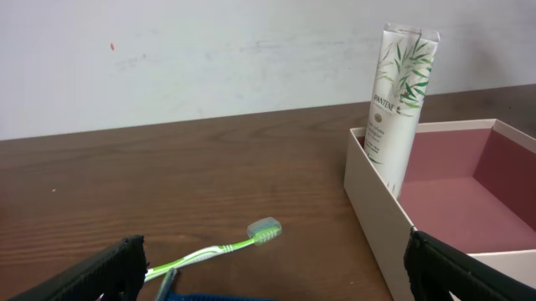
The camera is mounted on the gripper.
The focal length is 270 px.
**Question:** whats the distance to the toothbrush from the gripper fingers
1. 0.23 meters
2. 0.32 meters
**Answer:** 1. 0.23 meters

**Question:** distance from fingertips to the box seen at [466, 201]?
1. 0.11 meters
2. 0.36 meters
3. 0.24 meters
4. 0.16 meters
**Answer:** 2. 0.36 meters

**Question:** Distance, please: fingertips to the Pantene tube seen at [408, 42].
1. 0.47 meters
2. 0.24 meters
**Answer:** 2. 0.24 meters

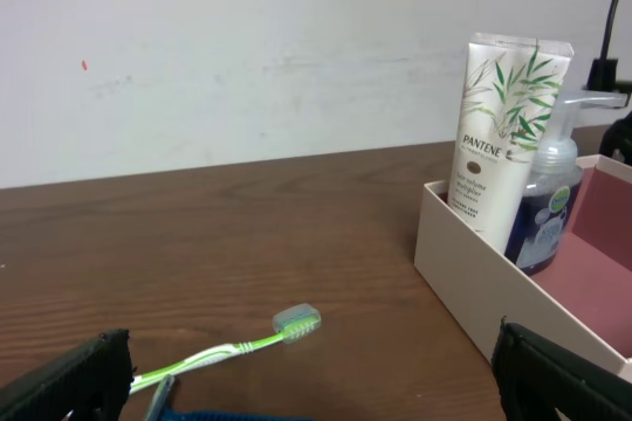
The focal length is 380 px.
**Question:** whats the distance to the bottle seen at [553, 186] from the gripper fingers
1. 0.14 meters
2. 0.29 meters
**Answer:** 2. 0.29 meters

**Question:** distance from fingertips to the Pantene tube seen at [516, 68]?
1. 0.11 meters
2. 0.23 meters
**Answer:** 2. 0.23 meters

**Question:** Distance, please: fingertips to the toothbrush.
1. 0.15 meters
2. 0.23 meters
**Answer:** 2. 0.23 meters

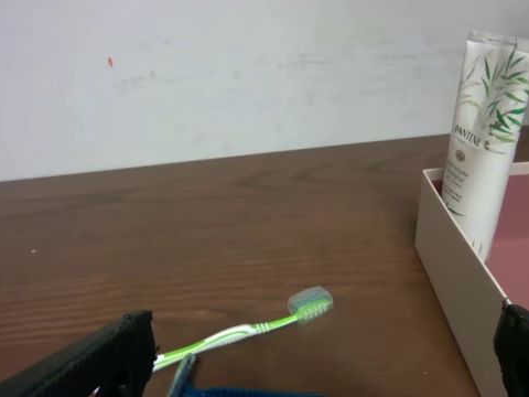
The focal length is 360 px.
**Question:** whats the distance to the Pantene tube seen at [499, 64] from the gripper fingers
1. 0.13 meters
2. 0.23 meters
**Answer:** 2. 0.23 meters

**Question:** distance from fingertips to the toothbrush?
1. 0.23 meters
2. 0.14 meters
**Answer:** 1. 0.23 meters

